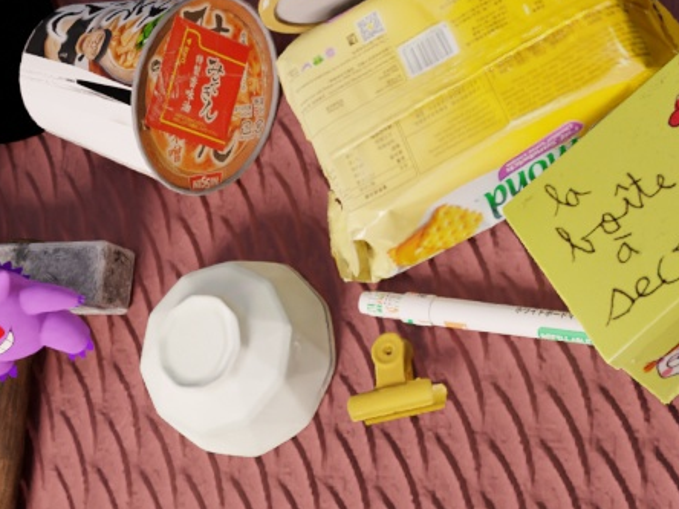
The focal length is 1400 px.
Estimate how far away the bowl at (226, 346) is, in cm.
81.7
